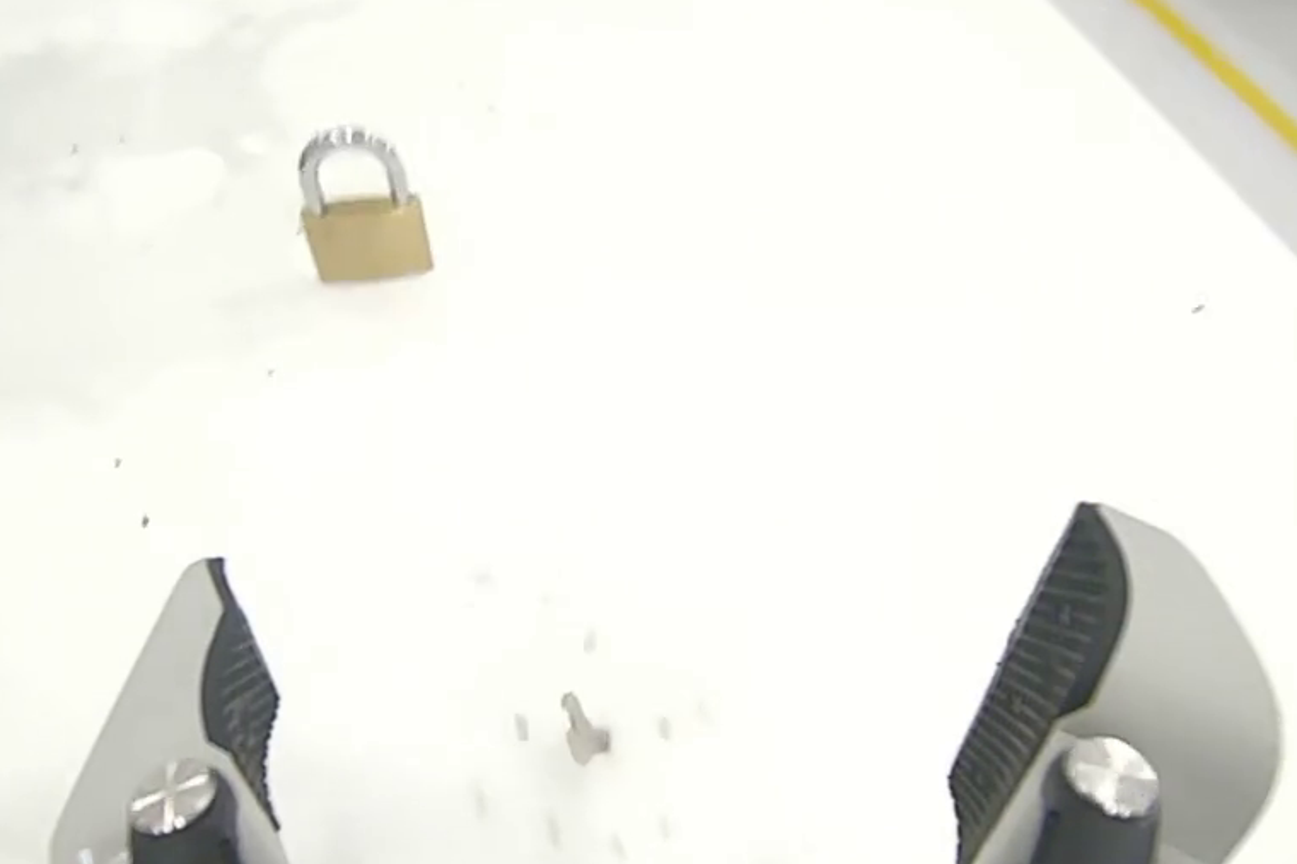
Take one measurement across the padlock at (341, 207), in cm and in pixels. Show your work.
True size ≈ 4.2 cm
Edges: (302, 215), (411, 194)
Apparent size = √((411 − 302)² + (215 − 194)²) = 111 px
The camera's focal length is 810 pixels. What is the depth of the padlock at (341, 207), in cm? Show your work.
Depth = focal length × true size / apparent size = 810 × 4.2 / 111 = 30.6 cm
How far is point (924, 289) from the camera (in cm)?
33.4
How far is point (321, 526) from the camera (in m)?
0.273
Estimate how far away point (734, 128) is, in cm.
38.5
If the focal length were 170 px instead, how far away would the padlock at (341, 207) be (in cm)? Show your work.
Depth = focal length × true size / apparent size = 170 × 4.2 / 111 = 6.4 cm
